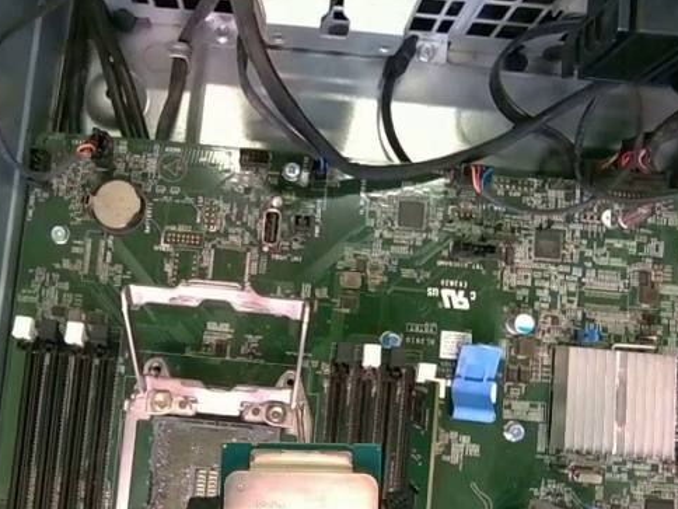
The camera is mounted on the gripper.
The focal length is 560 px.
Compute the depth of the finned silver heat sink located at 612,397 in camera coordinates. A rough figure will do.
approx. 8in

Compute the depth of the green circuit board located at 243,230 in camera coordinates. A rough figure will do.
approx. 9in

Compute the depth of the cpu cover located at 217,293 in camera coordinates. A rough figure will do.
approx. 9in

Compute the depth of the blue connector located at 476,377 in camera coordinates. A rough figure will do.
approx. 9in

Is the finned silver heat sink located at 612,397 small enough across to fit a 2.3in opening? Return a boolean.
true

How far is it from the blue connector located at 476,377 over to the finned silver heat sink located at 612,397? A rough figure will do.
approx. 2in

